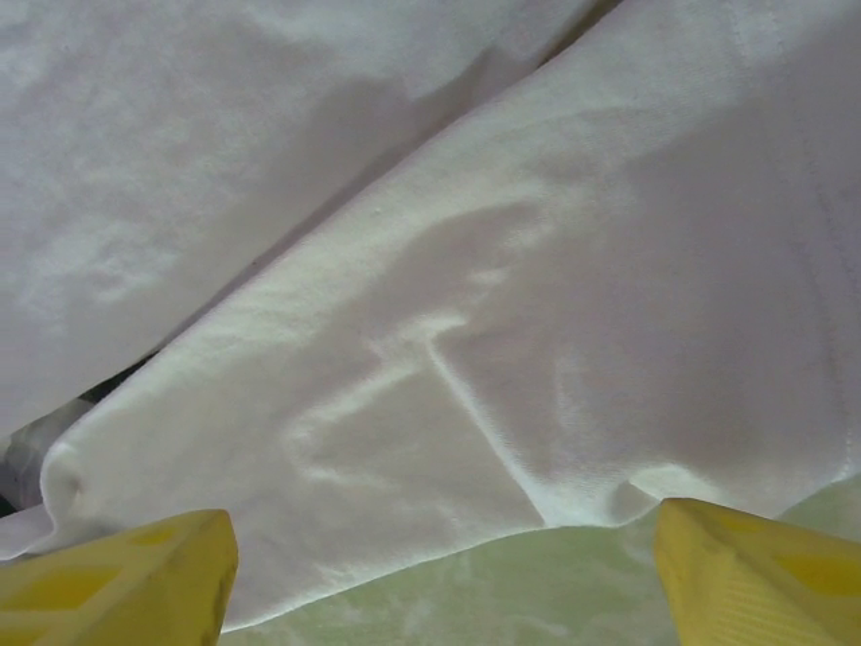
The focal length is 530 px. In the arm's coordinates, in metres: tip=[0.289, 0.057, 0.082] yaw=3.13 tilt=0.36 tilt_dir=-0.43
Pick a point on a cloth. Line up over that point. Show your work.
Cloth: at (584, 315)
Where the gripper would land: (517, 382)
Gap right in the picture ≈ 0.019 m
Gap up in the picture ≈ 0.021 m
Picture right, in the arm's axes = (cos(yaw), sin(yaw)) = (cos(3.13), sin(3.13)) = (-1.000, 0.012)
Picture up, in the arm's axes = (-sin(yaw), cos(yaw)) = (-0.012, -1.000)
Move = gap right * picture right + gap up * picture up = 0.019 * (-1.000, 0.012) + 0.021 * (-0.012, -1.000) = (-0.019, -0.021) m
New position = tip + move = (0.289, 0.057) + (-0.019, -0.021) = (0.270, 0.036) m
Length of the move = sqrt((-0.019)^2 + (-0.021)^2) = 0.028 m
Lined up before the move (within 0.02 m)? 0.028 >= 0.02, so no
